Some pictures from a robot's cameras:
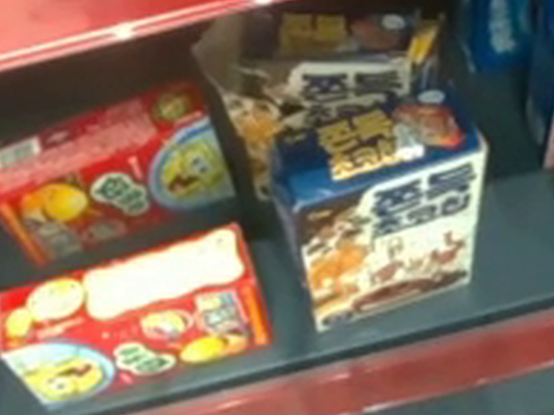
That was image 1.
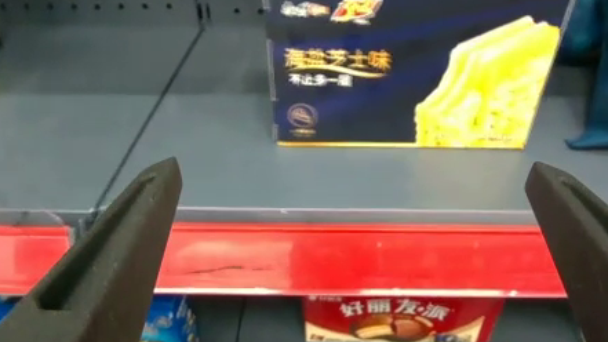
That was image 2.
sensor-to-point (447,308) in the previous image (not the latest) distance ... 0.621 m
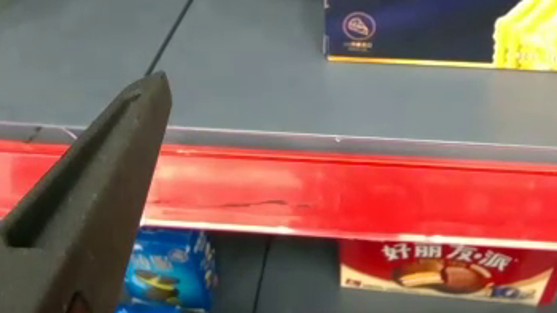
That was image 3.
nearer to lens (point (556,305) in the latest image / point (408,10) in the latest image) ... point (408,10) in the latest image
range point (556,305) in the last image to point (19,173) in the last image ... 0.579 m
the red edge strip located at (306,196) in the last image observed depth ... 0.246 m
